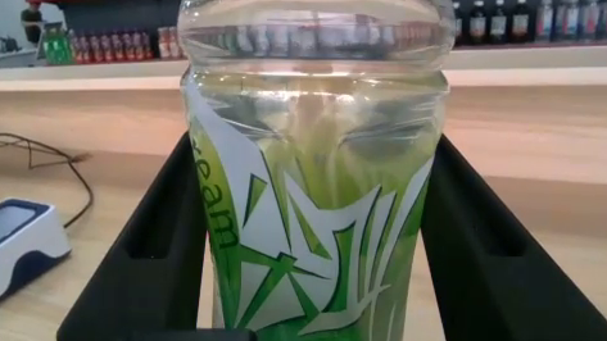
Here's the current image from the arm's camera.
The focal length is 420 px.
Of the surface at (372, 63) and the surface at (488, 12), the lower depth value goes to the surface at (372, 63).
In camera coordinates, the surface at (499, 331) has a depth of 7.3 centimetres.
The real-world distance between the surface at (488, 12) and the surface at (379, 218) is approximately 195.6 centimetres.
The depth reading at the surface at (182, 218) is 9.0 centimetres.
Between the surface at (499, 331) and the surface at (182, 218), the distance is 6.3 centimetres.
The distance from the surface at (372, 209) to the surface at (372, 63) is 3.0 centimetres.
